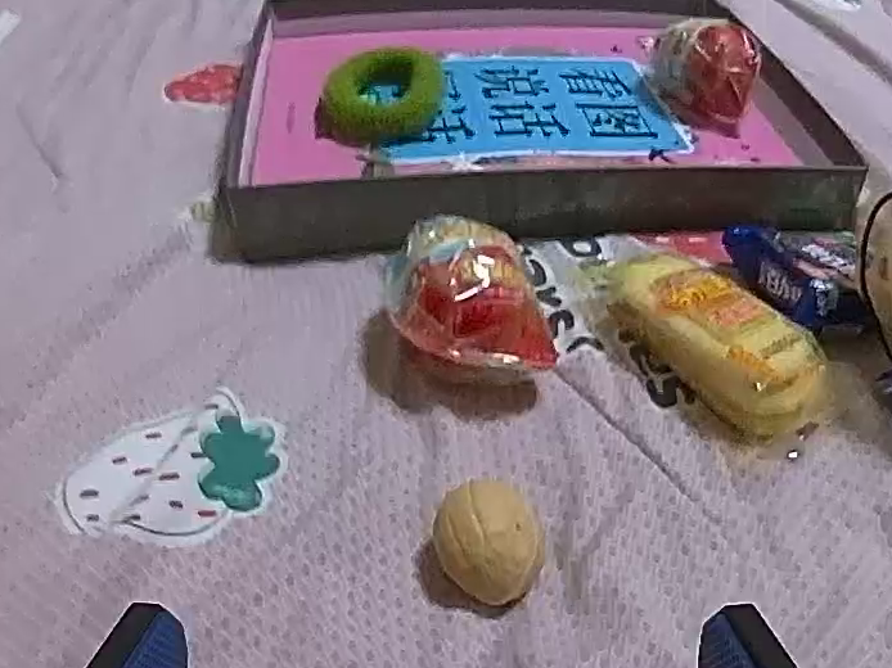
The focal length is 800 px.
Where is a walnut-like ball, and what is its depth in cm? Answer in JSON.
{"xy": [489, 546], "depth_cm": 20.9}
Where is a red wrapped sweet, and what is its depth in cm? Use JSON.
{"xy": [469, 310], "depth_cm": 25.3}
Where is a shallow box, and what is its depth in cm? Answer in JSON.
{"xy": [541, 211], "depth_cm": 33.9}
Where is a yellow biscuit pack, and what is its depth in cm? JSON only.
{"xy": [719, 342], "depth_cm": 25.0}
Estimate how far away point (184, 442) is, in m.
0.249
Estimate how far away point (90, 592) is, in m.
0.208
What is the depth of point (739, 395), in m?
0.245
